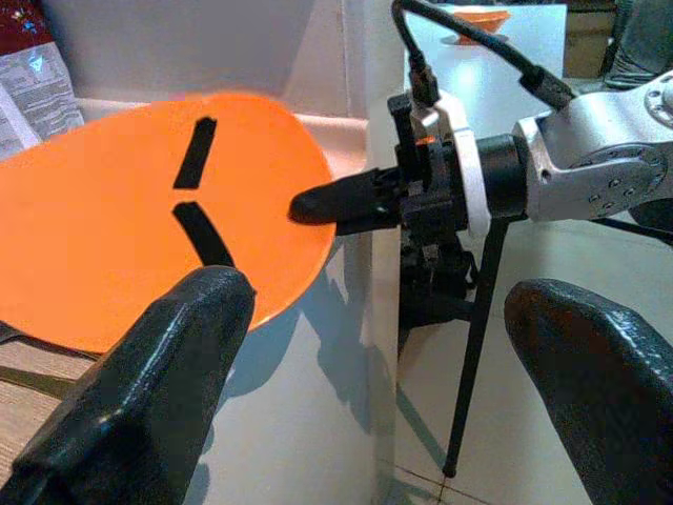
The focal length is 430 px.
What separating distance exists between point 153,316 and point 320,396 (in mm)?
386

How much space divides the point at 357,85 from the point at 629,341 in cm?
31.5

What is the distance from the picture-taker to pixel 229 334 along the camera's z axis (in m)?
0.091

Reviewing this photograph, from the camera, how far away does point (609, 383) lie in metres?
0.068

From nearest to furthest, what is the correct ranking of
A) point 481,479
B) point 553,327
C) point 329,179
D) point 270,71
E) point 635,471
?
point 635,471 → point 553,327 → point 329,179 → point 270,71 → point 481,479

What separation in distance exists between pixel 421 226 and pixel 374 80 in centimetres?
17.3

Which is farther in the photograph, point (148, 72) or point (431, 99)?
point (148, 72)

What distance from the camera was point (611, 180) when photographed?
0.213 meters

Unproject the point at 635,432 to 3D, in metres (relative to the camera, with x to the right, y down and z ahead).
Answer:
(0.044, 0.027, 0.063)

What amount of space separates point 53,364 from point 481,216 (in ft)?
0.706

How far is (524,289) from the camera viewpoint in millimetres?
98

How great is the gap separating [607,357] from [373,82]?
12.86 inches

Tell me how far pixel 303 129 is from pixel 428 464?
82.4cm

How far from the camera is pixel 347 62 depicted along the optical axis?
33.5cm

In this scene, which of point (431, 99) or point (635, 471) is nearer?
point (635, 471)

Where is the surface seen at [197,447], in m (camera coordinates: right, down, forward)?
(-0.025, 0.035, 0.076)

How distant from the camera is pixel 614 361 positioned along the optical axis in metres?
0.068

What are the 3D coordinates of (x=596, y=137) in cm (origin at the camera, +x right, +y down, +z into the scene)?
(12.3, -5.5, 20.3)

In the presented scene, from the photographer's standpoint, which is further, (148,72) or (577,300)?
(148,72)

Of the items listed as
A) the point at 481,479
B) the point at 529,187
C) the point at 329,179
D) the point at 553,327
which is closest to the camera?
the point at 553,327

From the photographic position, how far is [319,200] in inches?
10.18

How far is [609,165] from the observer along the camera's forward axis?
205 mm

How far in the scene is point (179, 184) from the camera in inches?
11.67
